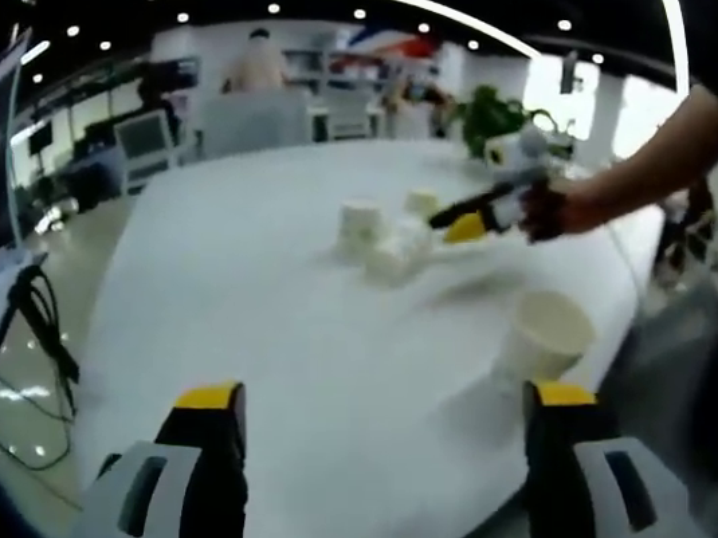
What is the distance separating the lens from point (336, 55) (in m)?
4.07

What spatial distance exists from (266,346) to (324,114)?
9.387 feet

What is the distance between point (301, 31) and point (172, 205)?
5.01 meters

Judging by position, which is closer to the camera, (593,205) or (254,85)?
(593,205)

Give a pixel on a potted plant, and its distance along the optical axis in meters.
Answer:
[482, 116], 0.703 meters

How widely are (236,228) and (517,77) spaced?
20.387 ft

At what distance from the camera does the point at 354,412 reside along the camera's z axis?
22.5 centimetres

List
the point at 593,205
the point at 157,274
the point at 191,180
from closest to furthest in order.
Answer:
1. the point at 593,205
2. the point at 157,274
3. the point at 191,180

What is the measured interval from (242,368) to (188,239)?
0.32 meters

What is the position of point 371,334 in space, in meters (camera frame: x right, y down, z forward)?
(0.013, 0.070, 0.300)

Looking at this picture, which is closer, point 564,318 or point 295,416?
point 564,318

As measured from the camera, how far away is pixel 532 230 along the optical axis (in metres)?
0.32

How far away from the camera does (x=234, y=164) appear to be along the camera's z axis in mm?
875

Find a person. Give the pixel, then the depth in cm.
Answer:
[254,65], 182.5 cm

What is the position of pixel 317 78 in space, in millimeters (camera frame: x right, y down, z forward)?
(-784, -3329, 4189)

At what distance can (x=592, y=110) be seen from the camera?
3.10 metres

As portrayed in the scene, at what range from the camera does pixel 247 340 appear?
286 mm

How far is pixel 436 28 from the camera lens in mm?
4232

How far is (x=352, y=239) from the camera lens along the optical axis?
387 millimetres
